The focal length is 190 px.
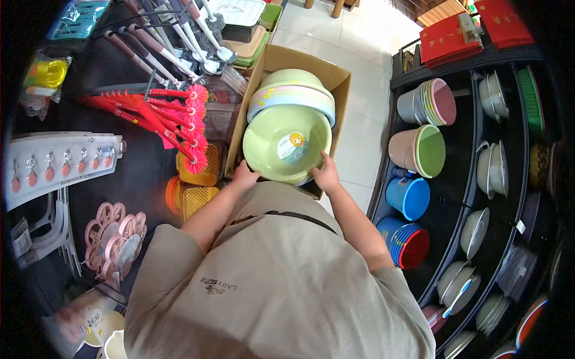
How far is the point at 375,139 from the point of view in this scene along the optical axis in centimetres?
156.7

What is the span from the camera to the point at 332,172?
1.849 ft

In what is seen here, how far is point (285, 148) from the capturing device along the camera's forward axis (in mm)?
797

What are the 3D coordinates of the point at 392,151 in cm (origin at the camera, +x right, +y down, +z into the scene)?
(86.2, -25.2, 133.4)

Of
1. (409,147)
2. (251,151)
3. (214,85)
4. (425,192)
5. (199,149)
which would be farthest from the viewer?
(425,192)

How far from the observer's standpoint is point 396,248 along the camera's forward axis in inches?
46.26

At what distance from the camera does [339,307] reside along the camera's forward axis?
0.185 m

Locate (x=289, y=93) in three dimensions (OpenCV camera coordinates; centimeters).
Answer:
(0.5, -30.5, 59.3)

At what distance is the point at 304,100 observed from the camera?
615 millimetres

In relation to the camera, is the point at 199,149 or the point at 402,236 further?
the point at 402,236

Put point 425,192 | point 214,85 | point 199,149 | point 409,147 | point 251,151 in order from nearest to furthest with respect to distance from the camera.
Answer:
point 199,149, point 251,151, point 214,85, point 409,147, point 425,192

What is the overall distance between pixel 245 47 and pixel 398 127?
1.428 metres

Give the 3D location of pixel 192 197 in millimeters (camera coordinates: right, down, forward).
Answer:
(-542, 91, 953)

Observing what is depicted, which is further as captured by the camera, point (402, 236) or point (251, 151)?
point (402, 236)

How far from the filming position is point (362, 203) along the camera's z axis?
169.6cm

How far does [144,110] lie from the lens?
0.262m

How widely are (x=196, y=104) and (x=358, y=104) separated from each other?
4.448ft

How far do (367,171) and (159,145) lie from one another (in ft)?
5.490

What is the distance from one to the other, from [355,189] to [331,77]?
117.4 cm

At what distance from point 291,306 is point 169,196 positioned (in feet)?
3.574

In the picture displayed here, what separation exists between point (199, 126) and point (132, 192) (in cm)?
75.0

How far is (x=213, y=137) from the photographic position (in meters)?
1.006

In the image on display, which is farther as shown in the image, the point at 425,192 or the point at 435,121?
the point at 425,192
